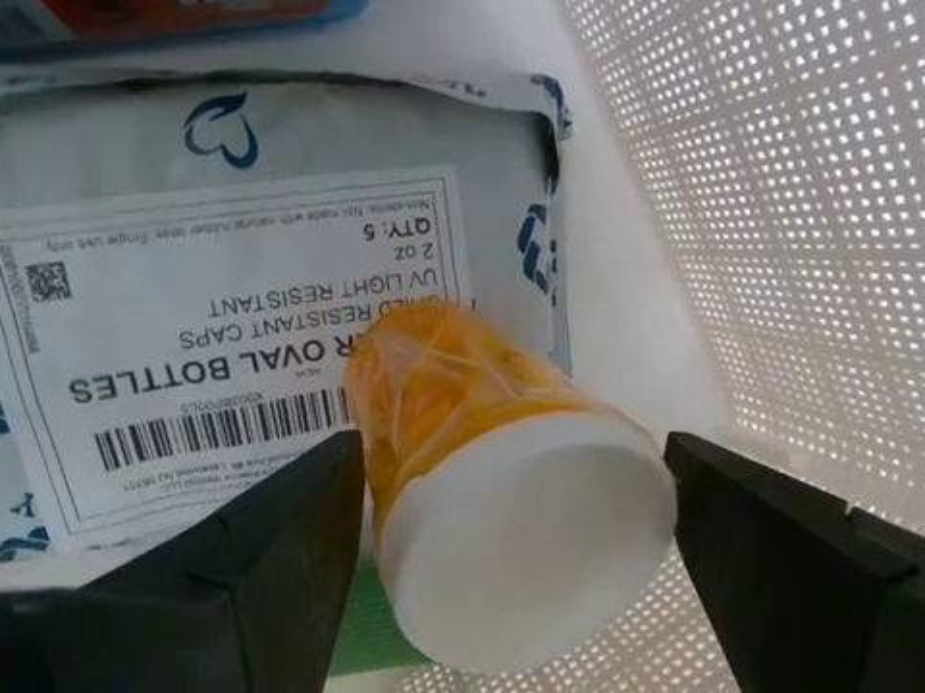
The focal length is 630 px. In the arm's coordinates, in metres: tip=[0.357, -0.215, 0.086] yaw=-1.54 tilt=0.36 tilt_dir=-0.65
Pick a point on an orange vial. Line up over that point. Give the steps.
Orange vial: pixel (482, 453)
Spot straight below the gripper: (525, 452)
Error right in the image ≈ -0.013 m
Error up in the image ≈ 0.006 m
Image right, in the arm's axes = (cos(yaw), sin(yaw)) = (cos(-1.54), sin(-1.54)) = (0.031, -1.000)
Image up, in the arm's axes = (-sin(yaw), cos(yaw)) = (1.000, 0.031)
Move = error right * image right + error up * image up = -0.013 * (0.031, -1.000) + 0.006 * (1.000, 0.031) = (0.006, 0.013) m
Goal = tip + move = (0.357, -0.215) + (0.006, 0.013) = (0.363, -0.202) m
Length of the move = sqrt(0.006^2 + 0.013^2) = 0.014 m
Lined up already (within 0.02 m)? 0.014 < 0.02, so yes
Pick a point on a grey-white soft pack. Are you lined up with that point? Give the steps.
Grey-white soft pack: pixel (166, 307)
Spot straight below the gripper: (525, 452)
Error right in the image ≈ -0.065 m
Error up in the image ≈ 0.025 m
Image right, in the arm's axes = (cos(yaw), sin(yaw)) = (cos(-1.54), sin(-1.54)) = (0.031, -1.000)
Image up, in the arm's axes = (-sin(yaw), cos(yaw)) = (1.000, 0.031)
Move = error right * image right + error up * image up = -0.065 * (0.031, -1.000) + 0.025 * (1.000, 0.031) = (0.023, 0.066) m
Goal = tip + move = (0.357, -0.215) + (0.023, 0.066) = (0.380, -0.149) m
Length of the move = sqrt(0.023^2 + 0.066^2) = 0.070 m
Lined up (within 0.02 m)? 0.070 >= 0.02, so no
